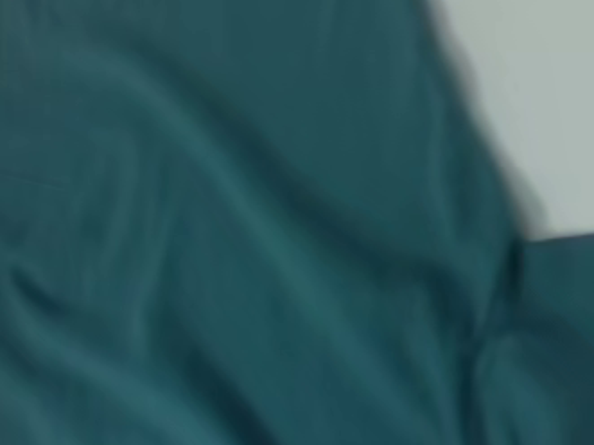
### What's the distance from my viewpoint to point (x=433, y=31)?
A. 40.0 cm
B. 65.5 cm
A

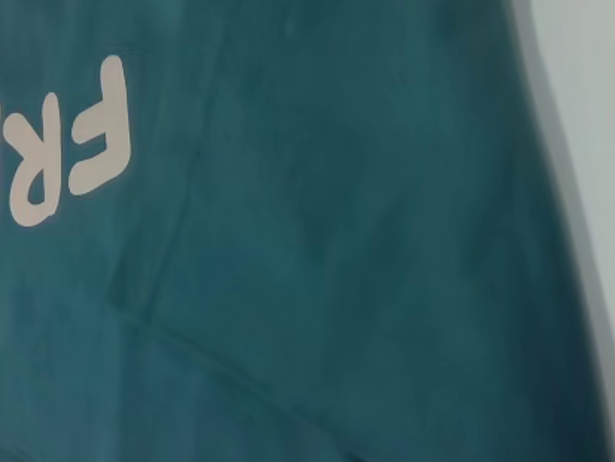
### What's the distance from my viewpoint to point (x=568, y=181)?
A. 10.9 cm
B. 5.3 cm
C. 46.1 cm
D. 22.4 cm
D

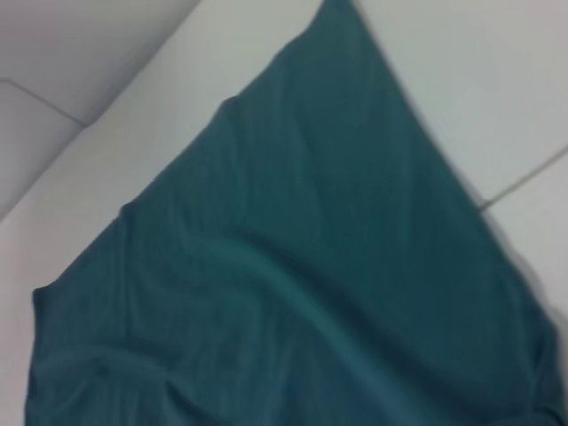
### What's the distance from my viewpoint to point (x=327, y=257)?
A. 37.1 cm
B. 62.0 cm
A

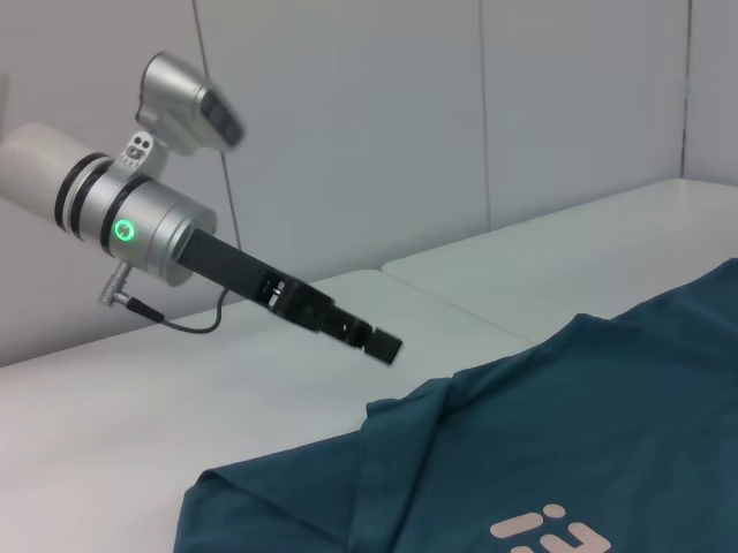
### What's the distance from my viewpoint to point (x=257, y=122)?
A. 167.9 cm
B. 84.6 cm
B

